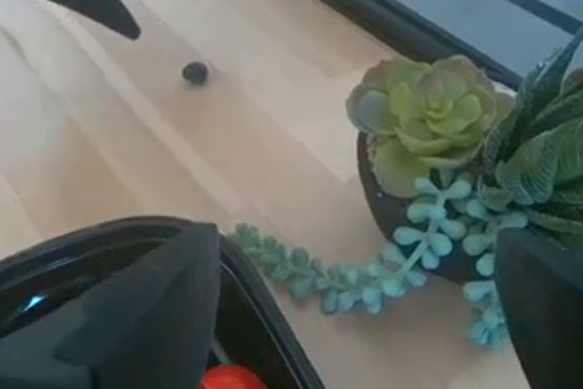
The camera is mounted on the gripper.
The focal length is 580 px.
[INFO] the plant seen at column 421, row 106 width, estimated (centimeters): 5.9
[INFO] estimated depth of the potted succulent seen at column 489, row 161 (centimeters): 21.8
